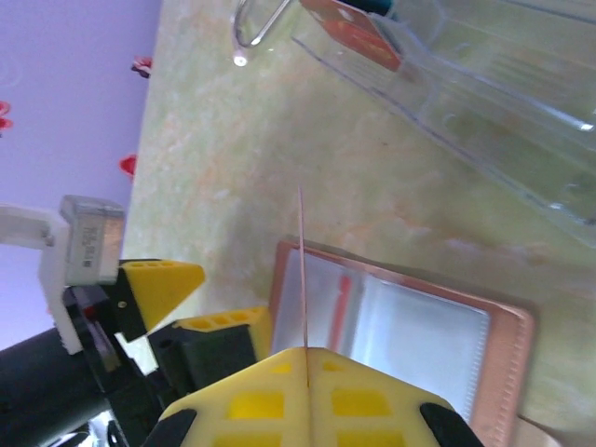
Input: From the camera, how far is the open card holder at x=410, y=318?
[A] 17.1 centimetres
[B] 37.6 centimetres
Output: A
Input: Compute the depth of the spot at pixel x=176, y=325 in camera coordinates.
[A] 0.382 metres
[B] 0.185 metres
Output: B
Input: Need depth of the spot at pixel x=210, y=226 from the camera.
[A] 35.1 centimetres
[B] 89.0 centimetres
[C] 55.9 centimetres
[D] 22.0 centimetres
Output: A
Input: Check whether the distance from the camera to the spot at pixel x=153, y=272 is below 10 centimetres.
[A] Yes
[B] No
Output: B
